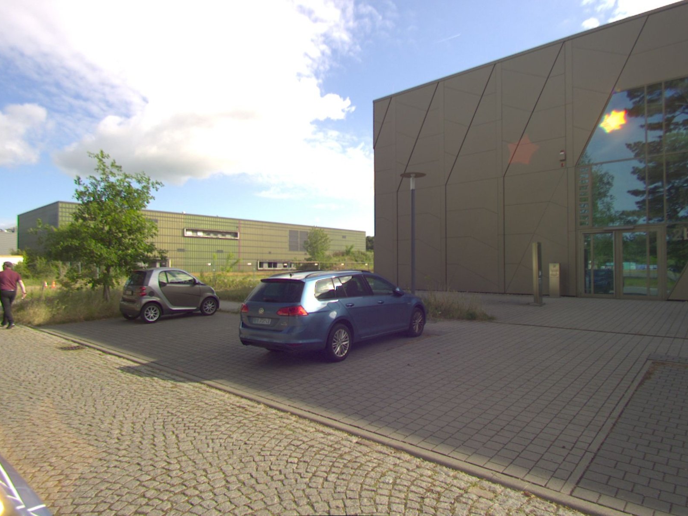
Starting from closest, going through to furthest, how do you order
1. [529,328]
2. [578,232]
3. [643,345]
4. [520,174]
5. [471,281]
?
[643,345], [529,328], [578,232], [520,174], [471,281]

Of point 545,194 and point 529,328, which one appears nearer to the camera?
point 529,328

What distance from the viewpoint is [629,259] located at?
1540cm

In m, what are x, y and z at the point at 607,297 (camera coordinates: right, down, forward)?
(9.65, 1.42, 15.76)

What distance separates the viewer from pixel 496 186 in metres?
18.5

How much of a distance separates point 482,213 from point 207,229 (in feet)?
209

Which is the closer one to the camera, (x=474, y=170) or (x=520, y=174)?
(x=520, y=174)

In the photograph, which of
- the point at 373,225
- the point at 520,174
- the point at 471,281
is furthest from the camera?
the point at 373,225

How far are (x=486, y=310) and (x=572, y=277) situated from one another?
7.07 meters

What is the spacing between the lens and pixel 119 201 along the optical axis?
49.2 feet

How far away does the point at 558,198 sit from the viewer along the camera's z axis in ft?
55.3

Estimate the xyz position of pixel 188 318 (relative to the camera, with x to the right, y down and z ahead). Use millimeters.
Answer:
(-4766, 1813, 13113)

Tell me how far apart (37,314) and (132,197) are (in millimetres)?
4935

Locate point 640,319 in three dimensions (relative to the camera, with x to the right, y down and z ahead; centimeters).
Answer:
(741, 149, 1076)

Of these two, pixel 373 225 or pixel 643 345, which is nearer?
pixel 643 345

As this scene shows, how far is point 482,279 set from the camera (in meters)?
18.8

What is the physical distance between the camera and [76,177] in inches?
576

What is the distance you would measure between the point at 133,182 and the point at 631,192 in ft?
127

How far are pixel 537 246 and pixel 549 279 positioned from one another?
3659mm

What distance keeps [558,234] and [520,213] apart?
171 centimetres

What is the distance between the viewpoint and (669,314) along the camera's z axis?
11423mm

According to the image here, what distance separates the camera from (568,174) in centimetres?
1661

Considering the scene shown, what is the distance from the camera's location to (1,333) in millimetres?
10537
